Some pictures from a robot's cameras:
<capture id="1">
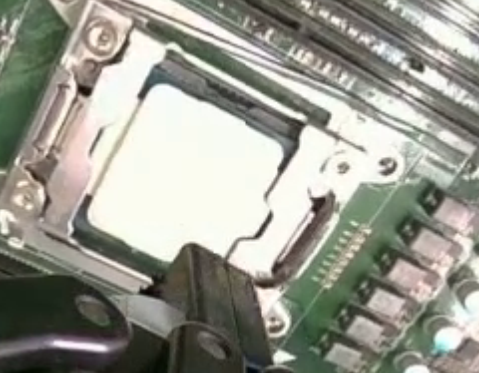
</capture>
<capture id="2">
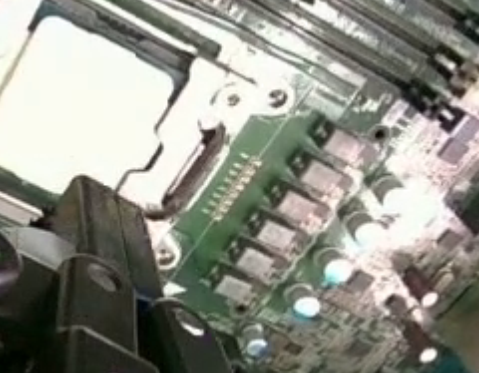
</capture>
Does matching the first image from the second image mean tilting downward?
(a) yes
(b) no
b
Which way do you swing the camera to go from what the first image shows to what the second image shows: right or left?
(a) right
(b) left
a
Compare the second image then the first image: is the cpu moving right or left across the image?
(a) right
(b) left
a
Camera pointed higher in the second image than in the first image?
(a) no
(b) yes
a
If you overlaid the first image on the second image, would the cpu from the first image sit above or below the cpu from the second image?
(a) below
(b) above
a
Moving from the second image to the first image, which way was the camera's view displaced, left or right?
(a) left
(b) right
a
